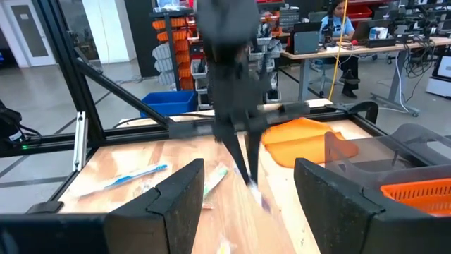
Give the depth of the orange bin located at (425, 195) relative to the camera. Roughly is fine.
Answer:
about 34 centimetres
Relative to the gripper's current aim, how far over and up or down is the orange bin located at (425, 195)? Roughly is fine.
Answer:
29 centimetres right and 16 centimetres down
